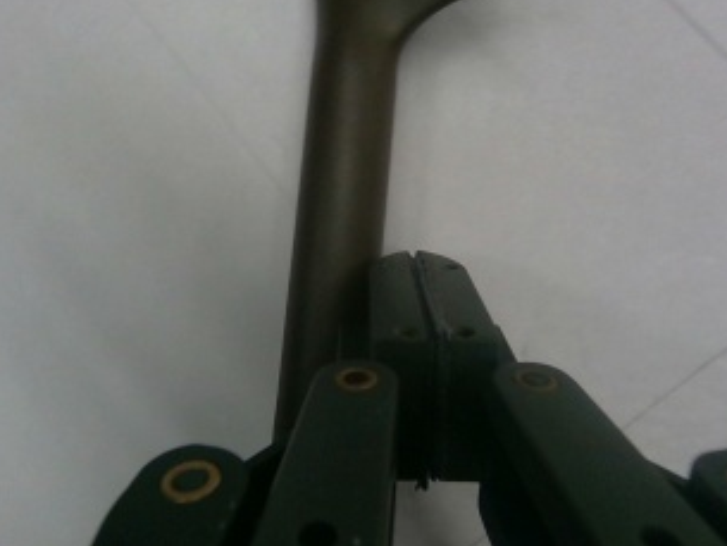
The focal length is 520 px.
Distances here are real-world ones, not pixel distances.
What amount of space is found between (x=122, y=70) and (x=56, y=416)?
0.286ft

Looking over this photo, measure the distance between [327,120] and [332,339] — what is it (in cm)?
4.0

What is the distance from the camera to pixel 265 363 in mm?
120

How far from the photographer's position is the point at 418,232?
11.6 centimetres

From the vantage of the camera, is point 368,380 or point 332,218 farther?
point 332,218

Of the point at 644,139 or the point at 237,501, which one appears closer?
the point at 237,501

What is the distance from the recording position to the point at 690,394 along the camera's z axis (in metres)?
0.11

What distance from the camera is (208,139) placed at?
125 mm

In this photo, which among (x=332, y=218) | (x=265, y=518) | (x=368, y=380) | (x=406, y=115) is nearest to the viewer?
(x=265, y=518)

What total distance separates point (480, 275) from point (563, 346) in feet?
0.08

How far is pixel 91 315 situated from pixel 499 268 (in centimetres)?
9.8

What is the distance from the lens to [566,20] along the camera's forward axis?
115mm

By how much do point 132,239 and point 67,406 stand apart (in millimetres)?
44

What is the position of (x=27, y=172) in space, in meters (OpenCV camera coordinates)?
(-0.086, -0.026, 0.131)

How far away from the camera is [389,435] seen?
6.0 centimetres

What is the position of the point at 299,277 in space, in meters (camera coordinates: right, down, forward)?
(-0.012, 0.001, 0.095)

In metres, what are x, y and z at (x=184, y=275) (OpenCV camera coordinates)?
(-0.043, 0.001, 0.124)

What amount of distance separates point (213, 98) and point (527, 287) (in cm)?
8.6

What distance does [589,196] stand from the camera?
112mm

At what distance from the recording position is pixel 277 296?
0.393 feet

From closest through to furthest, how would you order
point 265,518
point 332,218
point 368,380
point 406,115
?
point 265,518 → point 368,380 → point 332,218 → point 406,115

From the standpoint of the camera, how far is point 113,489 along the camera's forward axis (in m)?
0.12

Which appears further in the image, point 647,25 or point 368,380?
point 647,25
